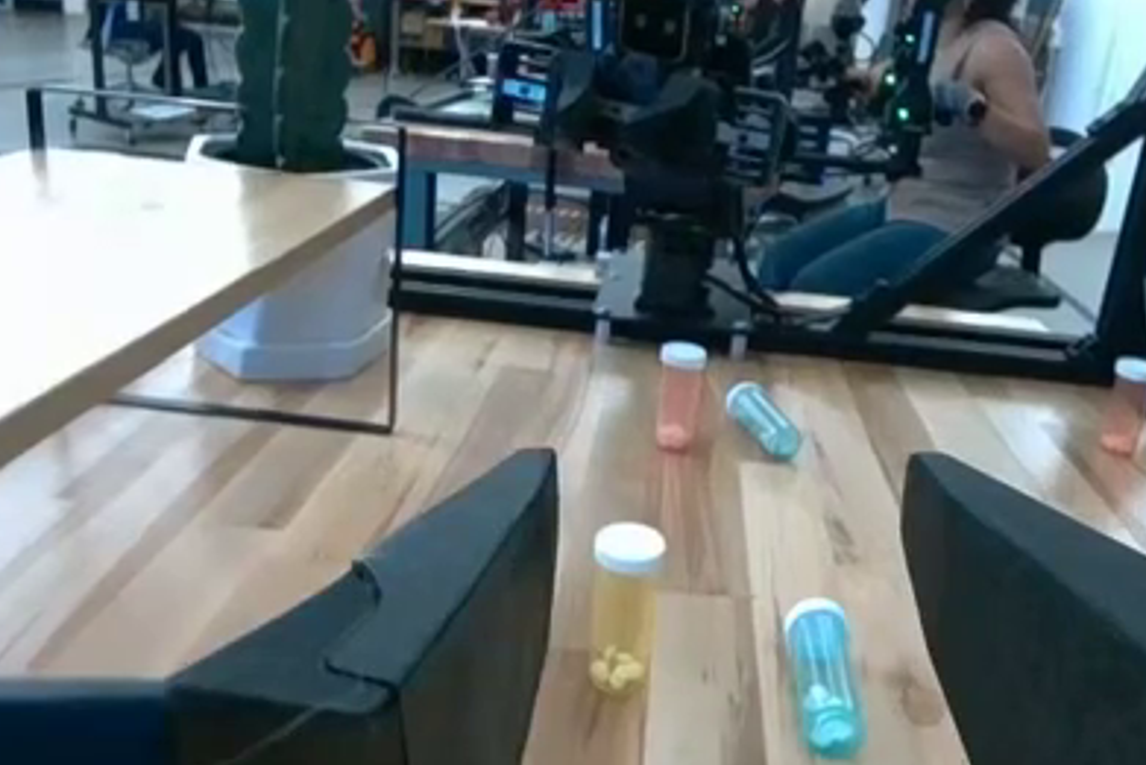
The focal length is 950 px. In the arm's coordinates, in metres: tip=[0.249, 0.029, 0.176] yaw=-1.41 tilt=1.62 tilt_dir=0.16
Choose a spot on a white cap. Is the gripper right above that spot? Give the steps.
White cap: pixel (628, 546)
Spot straight below the gripper: below the image
Gap right in the image ≈ -0.010 m
Gap up in the image ≈ 0.211 m
Image right, in the arm's axes = (cos(yaw), sin(yaw)) = (cos(-1.41), sin(-1.41)) = (0.160, -0.987)
Image up, in the arm's axes = (-sin(yaw), cos(yaw)) = (0.987, 0.160)
Move = gap right × image right + gap up × image up = -0.010 × (0.160, -0.987) + 0.211 × (0.987, 0.160) = (0.207, 0.044) m
Goal = tip + move = (0.249, 0.029) + (0.207, 0.044) = (0.456, 0.073) m
Length of the move = √(0.207² + 0.044²) = 0.212 m
Lined up (within 0.02 m)? 0.212 ≥ 0.02, so no
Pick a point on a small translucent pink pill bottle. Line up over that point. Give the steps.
Small translucent pink pill bottle: pixel (687, 359)
Spot straight below the gripper: below the image
Gap right in the image ≈ 0.017 m
Gap up in the image ≈ 0.428 m
Image right, in the arm's axes = (cos(yaw), sin(yaw)) = (cos(-1.41), sin(-1.41)) = (0.160, -0.987)
Image up, in the arm's axes = (-sin(yaw), cos(yaw)) = (0.987, 0.160)
Move = gap right × image right + gap up × image up = 0.017 × (0.160, -0.987) + 0.428 × (0.987, 0.160) = (0.425, 0.052) m
Goal = tip + move = (0.249, 0.029) + (0.425, 0.052) = (0.674, 0.081) m
Length of the move = √(0.425² + 0.052²) = 0.428 m
Lined up to begin with (within 0.02 m)? 0.428 ≥ 0.02, so no
